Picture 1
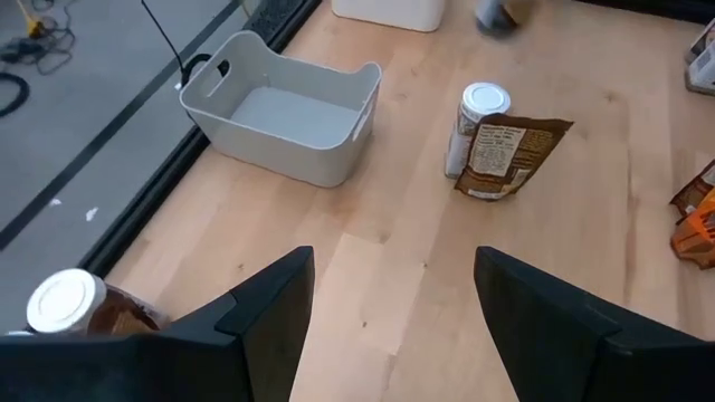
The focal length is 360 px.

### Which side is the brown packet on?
right

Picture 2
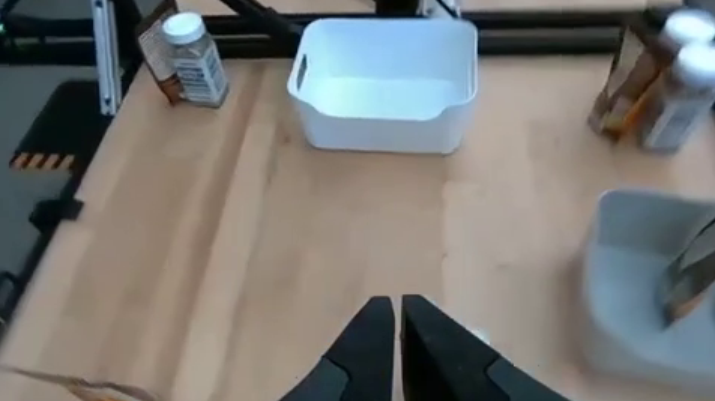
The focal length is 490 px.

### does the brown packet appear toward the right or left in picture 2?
left

